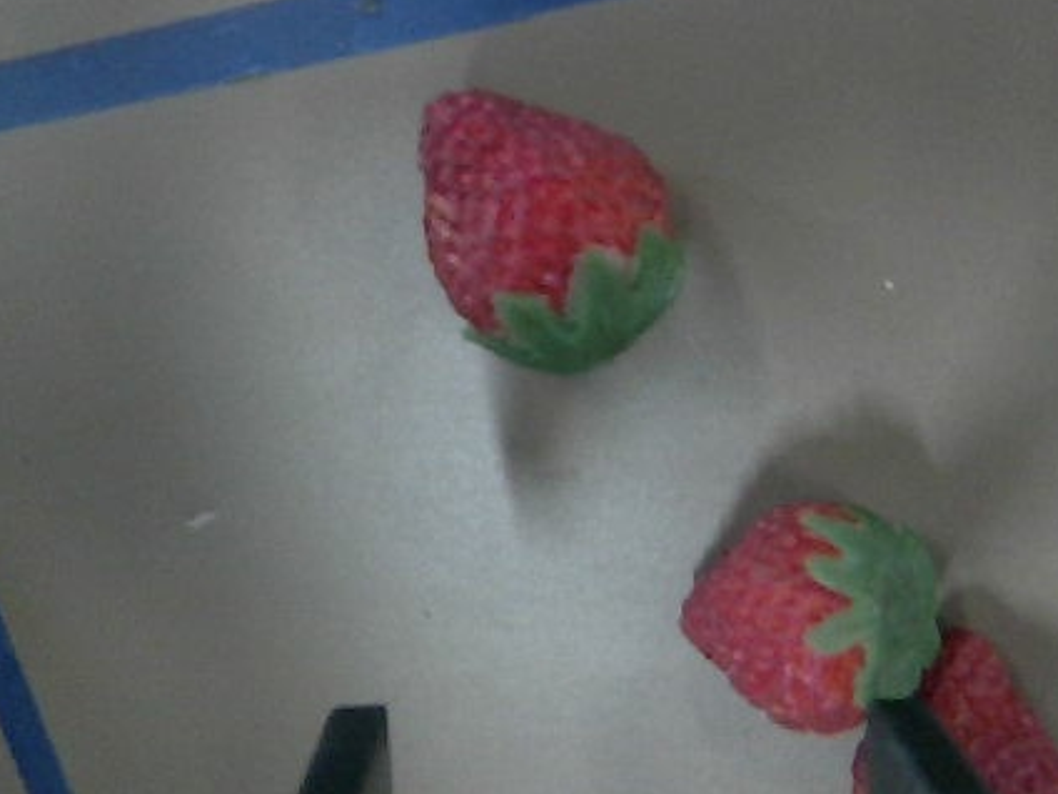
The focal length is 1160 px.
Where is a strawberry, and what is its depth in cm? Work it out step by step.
Pixel: (552, 253)
Edges: (544, 110), (562, 369)
Size in pixels = sqrt((562 - 544)^2 + (369 - 110)^2) = 260 px
Real size: about 3.4 cm
Distance from the camera = focal length * real size / size in pixels = 1160 * 3.4 / 260 = 15.2 cm
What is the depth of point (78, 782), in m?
0.219
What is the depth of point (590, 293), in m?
0.147
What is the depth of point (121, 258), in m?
0.180
